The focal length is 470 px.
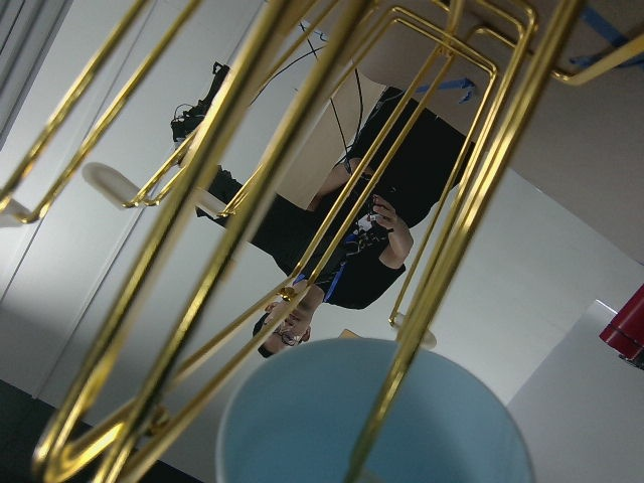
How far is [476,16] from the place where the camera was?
24.3 centimetres

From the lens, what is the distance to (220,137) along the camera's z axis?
3.34 inches

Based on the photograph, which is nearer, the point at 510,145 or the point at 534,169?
the point at 510,145

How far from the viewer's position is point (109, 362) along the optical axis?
0.089 meters

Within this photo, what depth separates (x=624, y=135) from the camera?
0.266m

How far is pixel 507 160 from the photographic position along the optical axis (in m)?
0.102

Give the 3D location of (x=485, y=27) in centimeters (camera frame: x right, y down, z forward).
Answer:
(8.6, -11.4, 24.7)

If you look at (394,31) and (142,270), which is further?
(394,31)

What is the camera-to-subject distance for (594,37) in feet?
0.630

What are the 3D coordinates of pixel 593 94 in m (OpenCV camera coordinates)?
(0.140, -0.077, 0.240)

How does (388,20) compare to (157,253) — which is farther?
(388,20)

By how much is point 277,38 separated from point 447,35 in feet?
0.746

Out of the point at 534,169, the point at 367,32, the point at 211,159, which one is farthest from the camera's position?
the point at 534,169

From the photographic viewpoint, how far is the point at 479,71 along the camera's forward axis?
325mm

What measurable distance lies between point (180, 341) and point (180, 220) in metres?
0.022

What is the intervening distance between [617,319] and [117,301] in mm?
897

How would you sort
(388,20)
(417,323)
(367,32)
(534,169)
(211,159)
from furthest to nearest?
1. (534,169)
2. (367,32)
3. (388,20)
4. (417,323)
5. (211,159)

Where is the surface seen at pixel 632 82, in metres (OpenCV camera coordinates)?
(0.137, -0.071, 0.205)

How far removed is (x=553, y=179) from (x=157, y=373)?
0.501 metres

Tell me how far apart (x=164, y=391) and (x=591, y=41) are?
0.697 ft

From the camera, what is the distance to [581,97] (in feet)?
0.835

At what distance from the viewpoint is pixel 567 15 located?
0.098 meters
